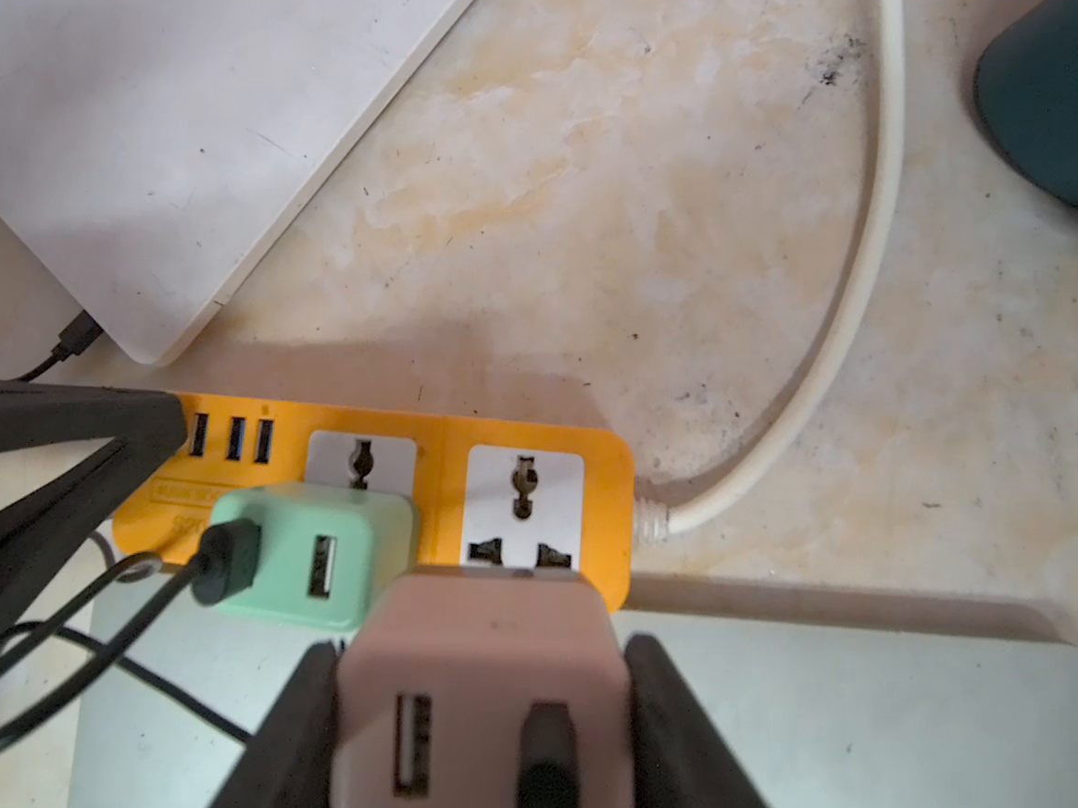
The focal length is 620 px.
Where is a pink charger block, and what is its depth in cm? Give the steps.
Location: (481, 718)
Edges: (339, 702), (628, 720)
Size in pixels = sqrt((628 - 339)^2 + (720 - 702)^2) = 290 px
True size: about 3.8 cm
Depth = focal length * true size / size in pixels = 620 * 3.8 / 290 = 8.1 cm
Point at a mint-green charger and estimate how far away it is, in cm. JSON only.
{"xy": [302, 559], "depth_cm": 13.9}
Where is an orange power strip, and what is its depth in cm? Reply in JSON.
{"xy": [427, 434], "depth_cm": 18.7}
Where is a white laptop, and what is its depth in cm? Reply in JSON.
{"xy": [177, 55], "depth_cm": 24.1}
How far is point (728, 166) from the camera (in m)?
0.22
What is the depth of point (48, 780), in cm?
21.3
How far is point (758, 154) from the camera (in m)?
0.22
